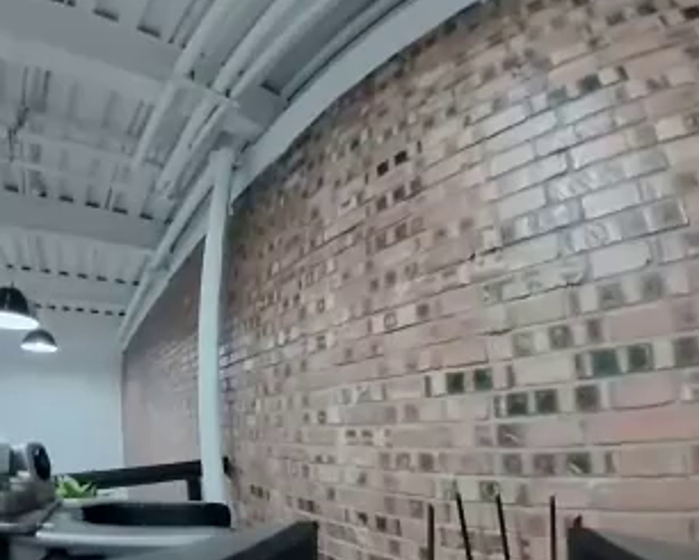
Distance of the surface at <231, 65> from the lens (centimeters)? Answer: 143 centimeters
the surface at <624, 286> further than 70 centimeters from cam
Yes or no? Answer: No
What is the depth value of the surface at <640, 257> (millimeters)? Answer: 464 millimeters
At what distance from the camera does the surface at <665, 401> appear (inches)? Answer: 15 inches
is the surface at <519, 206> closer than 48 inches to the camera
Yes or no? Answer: Yes
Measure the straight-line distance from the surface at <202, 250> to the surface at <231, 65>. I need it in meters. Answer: 1.21 meters
